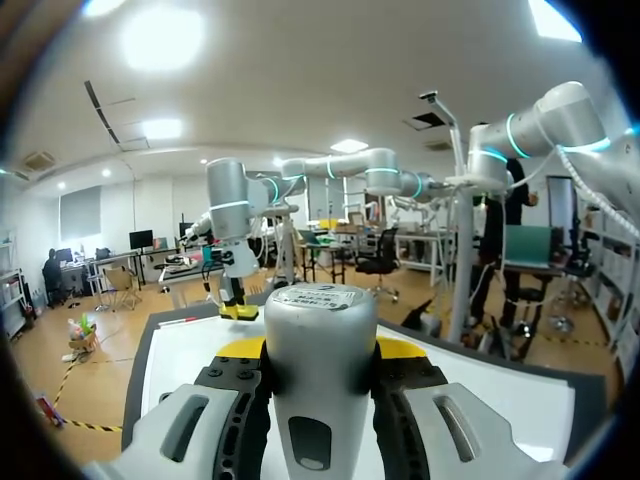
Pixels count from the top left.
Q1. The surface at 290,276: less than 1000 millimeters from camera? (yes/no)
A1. No.

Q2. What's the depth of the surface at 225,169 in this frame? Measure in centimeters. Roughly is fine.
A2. About 41 centimeters.

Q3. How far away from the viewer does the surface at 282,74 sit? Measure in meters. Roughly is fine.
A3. About 1.65 meters.

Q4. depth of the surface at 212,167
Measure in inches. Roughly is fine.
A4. About 16 inches.

